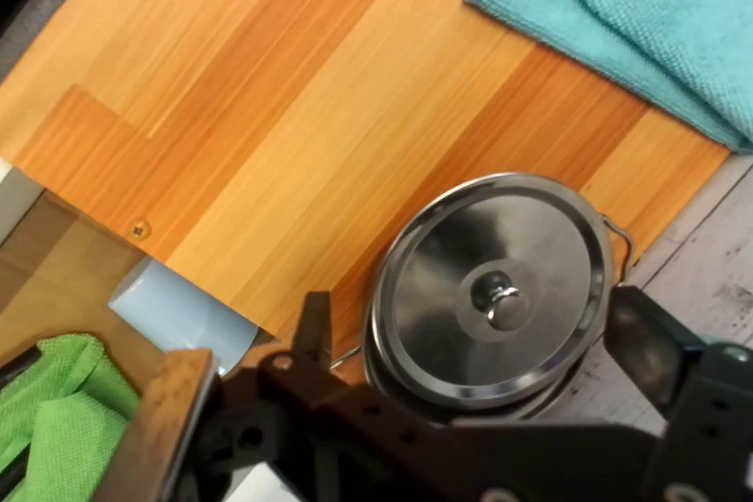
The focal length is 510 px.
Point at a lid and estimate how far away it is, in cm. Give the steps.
Pixel: (440, 349)
Edges: (458, 410), (527, 174)
Size in pixels = √((527 - 458)² + (410 - 174)²) = 246 px
Actual size ≈ 9.7 cm
Depth = focal length × actual size / size in pixels = 510 × 9.7 / 246 = 20.1 cm
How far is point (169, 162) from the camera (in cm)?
18.4
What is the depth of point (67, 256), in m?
0.262
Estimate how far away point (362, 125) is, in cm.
19.6
